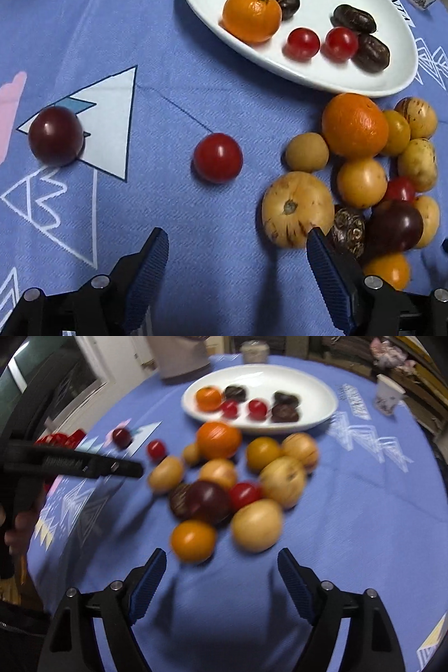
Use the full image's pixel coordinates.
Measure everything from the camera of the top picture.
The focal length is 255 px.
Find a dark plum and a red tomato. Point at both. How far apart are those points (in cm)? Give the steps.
Dark plum: at (55, 135), depth ≈ 12.7 cm
Red tomato: at (218, 157), depth ≈ 14.7 cm
Offset across the image ≈ 10.2 cm
Depth offset = 14.7 - 12.7 = 2.0 cm
Total distance = sqrt(offset across the image^2 + depth offset^2) = sqrt(10.2^2 + 2.0^2) = 10.4 cm
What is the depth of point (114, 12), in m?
0.193
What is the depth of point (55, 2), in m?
0.188
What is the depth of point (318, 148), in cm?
15.9
